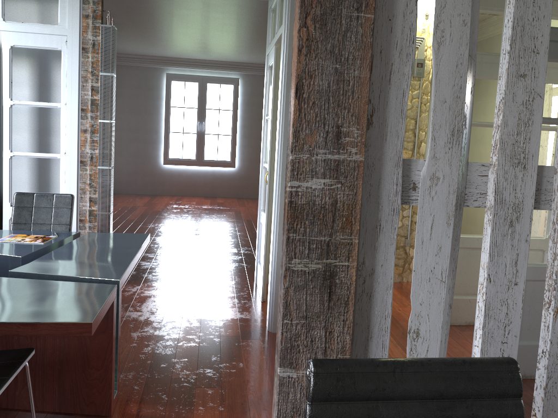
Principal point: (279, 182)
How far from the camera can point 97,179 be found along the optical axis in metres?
4.15

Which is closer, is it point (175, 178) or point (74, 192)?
point (74, 192)

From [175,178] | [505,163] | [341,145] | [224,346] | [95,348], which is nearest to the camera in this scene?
[341,145]

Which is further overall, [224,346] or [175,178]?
[175,178]

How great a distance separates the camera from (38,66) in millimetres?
4366

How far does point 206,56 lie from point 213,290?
21.8 ft

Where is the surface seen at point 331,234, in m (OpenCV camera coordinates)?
(0.13, 0.13, 1.16)

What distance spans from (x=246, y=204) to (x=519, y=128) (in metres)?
8.89

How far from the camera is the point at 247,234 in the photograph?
6.96m

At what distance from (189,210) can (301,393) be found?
7.79m

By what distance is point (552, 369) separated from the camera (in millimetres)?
1322

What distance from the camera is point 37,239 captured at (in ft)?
10.5

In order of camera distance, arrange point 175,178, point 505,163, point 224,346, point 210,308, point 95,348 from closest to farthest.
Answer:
point 505,163 → point 95,348 → point 224,346 → point 210,308 → point 175,178

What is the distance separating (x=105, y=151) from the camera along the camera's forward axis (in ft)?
13.7

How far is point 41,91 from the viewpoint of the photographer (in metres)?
4.39

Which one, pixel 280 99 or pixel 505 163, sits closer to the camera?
pixel 505 163

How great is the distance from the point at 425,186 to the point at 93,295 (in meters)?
1.67

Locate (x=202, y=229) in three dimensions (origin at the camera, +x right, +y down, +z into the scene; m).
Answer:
(-1.14, 0.71, 7.18)

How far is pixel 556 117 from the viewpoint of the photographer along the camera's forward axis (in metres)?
6.75

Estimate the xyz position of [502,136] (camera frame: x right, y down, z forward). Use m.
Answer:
(0.57, -0.12, 1.24)

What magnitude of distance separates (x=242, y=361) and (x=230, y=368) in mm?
115

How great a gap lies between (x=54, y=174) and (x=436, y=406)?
14.2ft

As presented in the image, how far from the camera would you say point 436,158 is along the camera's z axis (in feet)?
3.99
